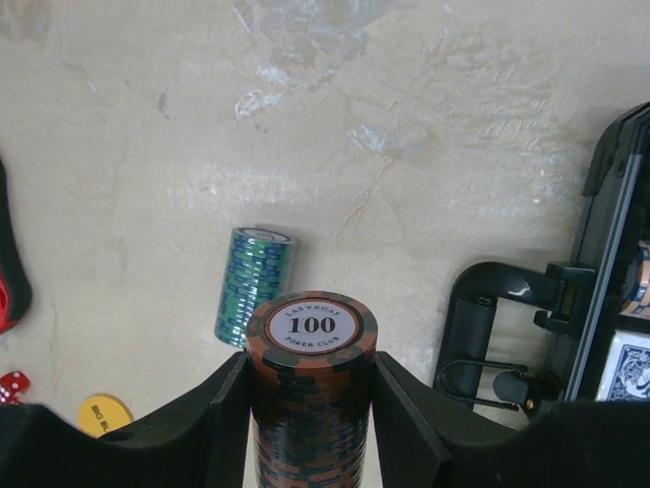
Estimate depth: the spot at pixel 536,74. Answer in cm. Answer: 24.7 cm
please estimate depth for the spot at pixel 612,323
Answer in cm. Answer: 21.9 cm
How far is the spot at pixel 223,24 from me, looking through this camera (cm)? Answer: 27.6 cm
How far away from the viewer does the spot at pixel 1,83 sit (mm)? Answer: 312 mm
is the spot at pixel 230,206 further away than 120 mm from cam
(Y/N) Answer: Y
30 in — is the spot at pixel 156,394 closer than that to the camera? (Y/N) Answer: Y
